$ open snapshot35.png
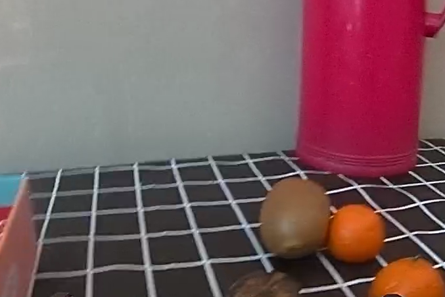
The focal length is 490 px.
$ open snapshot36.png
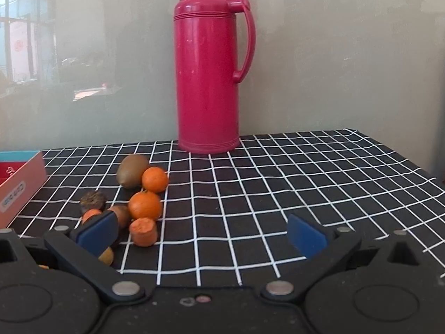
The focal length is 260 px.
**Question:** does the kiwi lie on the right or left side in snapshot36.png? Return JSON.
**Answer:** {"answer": "left"}

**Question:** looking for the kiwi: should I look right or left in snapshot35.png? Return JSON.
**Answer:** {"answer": "right"}

